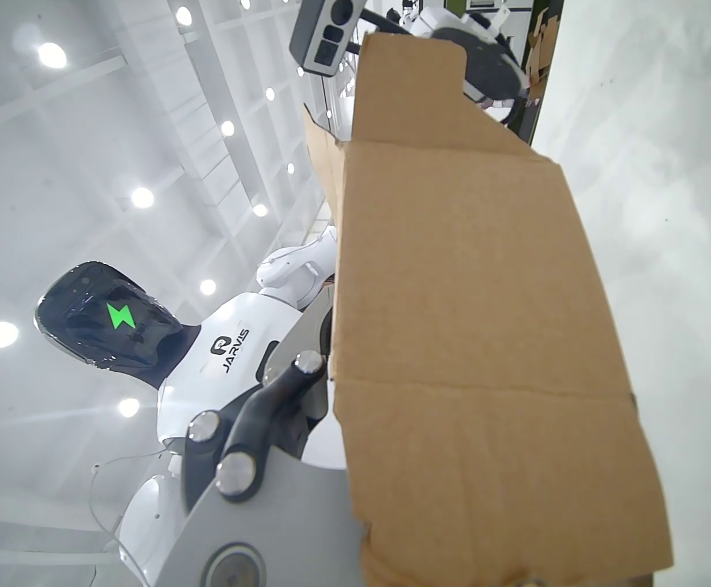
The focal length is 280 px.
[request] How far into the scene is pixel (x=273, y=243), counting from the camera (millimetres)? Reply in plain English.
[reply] The distance between the lens and pixel (x=273, y=243) is 5854 millimetres.
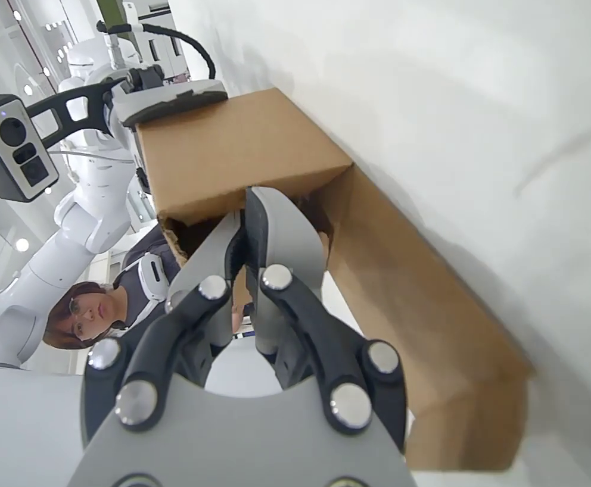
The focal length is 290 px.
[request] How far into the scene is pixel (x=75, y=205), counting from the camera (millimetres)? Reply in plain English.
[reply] The distance between the lens and pixel (x=75, y=205) is 425 millimetres.
